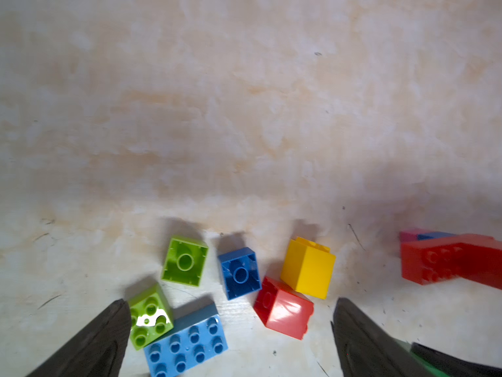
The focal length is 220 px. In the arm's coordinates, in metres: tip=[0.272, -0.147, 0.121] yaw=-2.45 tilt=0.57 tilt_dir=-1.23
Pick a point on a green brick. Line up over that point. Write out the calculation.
Green brick: at (187, 252)
Where the gripper would land: (205, 262)
Error right in the picture: about -0.014 m
Error up in the picture: about 0.008 m
Picture right, in the arm's axes = (cos(yaw), sin(yaw)) = (cos(-2.45), sin(-2.45)) = (-0.770, -0.638)
Picture up, in the arm's axes = (-sin(yaw), cos(yaw)) = (0.638, -0.770)
Move = error right * picture right + error up * picture up = -0.014 * (-0.770, -0.638) + 0.008 * (0.638, -0.770) = (0.016, 0.003) m
New position = tip + move = (0.272, -0.147) + (0.016, 0.003) = (0.288, -0.144) m
Distance to move = sqrt(0.016^2 + 0.003^2) = 0.016 m
Lined up before moving (within 0.02 m)? 0.016 < 0.02, so yes
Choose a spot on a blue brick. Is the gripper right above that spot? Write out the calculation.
Blue brick: at (193, 342)
Where the gripper would land: (205, 262)
Error right in the picture: about -0.009 m
Error up in the picture: about -0.060 m
Picture right, in the arm's axes = (cos(yaw), sin(yaw)) = (cos(-2.45), sin(-2.45)) = (-0.770, -0.638)
Picture up, in the arm's axes = (-sin(yaw), cos(yaw)) = (0.638, -0.770)
Move = error right * picture right + error up * picture up = -0.009 * (-0.770, -0.638) + (-0.060) * (0.638, -0.770) = (-0.031, 0.052) m
New position = tip + move = (0.272, -0.147) + (-0.031, 0.052) = (0.241, -0.095) m
Distance to move = sqrt((-0.031)^2 + 0.052^2) = 0.061 m
Lined up (within 0.02 m)? 0.061 >= 0.02, so no
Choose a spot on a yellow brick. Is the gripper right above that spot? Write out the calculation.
Yellow brick: at (309, 261)
Where the gripper would land: (205, 262)
Error right in the picture: about 0.093 m
Error up in the picture: about -0.004 m
Picture right, in the arm's axes = (cos(yaw), sin(yaw)) = (cos(-2.45), sin(-2.45)) = (-0.770, -0.638)
Picture up, in the arm's axes = (-sin(yaw), cos(yaw)) = (0.638, -0.770)
Move = error right * picture right + error up * picture up = 0.093 * (-0.770, -0.638) + (-0.004) * (0.638, -0.770) = (-0.074, -0.056) m
New position = tip + move = (0.272, -0.147) + (-0.074, -0.056) = (0.198, -0.203) m
Distance to move = sqrt((-0.074)^2 + (-0.056)^2) = 0.093 m
Lined up (within 0.02 m)? 0.093 >= 0.02, so no
